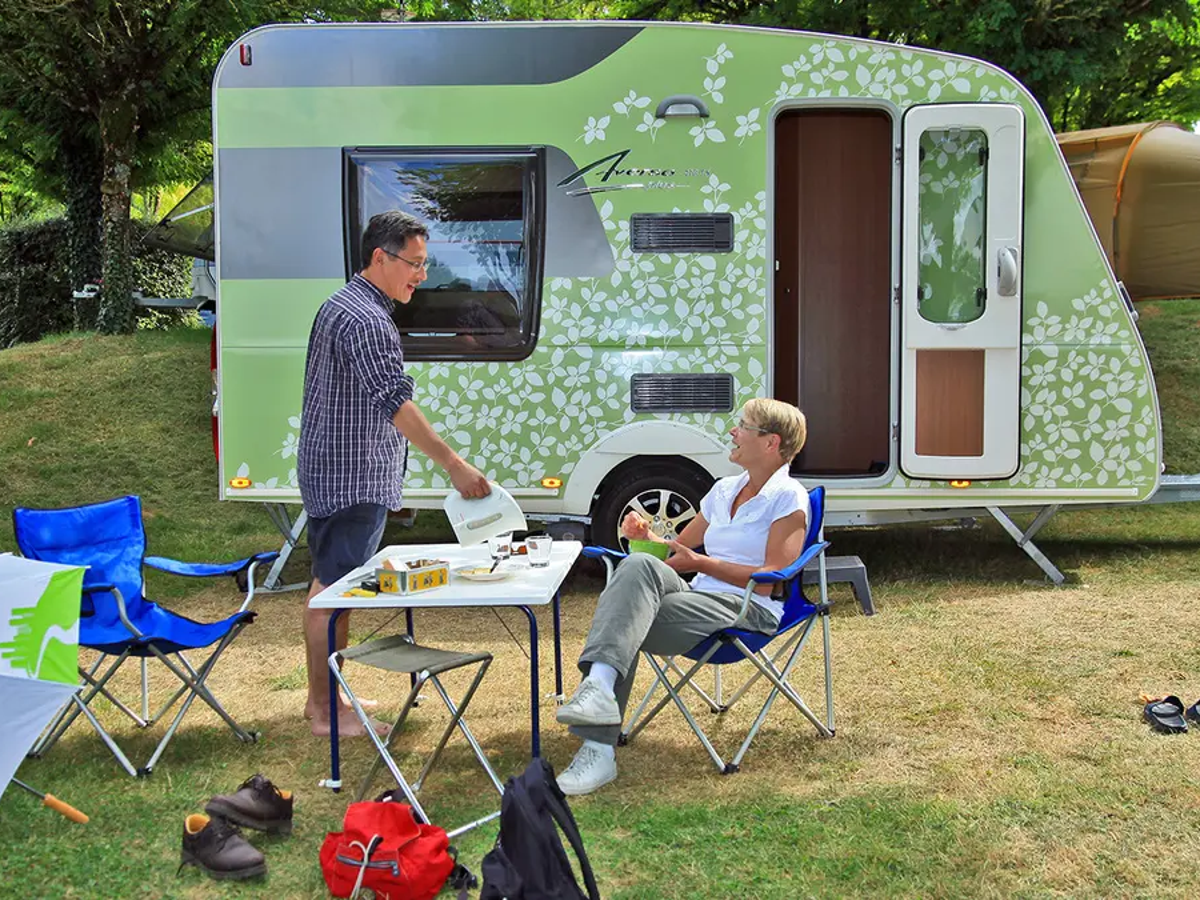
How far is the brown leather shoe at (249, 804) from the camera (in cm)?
325.0
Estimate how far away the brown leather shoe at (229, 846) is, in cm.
306.2
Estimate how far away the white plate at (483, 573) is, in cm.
367.3
